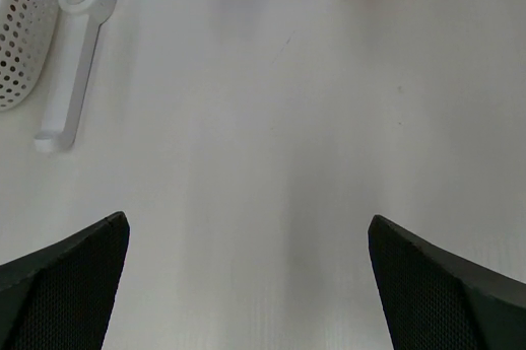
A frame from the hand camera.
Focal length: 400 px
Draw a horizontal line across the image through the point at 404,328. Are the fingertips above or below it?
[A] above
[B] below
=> [A]
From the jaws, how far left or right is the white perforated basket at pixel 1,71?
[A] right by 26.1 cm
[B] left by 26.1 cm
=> [B]
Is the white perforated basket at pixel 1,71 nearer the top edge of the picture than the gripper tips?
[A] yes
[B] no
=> [A]
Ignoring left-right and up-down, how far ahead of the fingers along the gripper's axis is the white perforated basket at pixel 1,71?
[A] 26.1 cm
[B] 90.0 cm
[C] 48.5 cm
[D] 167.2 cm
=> [A]
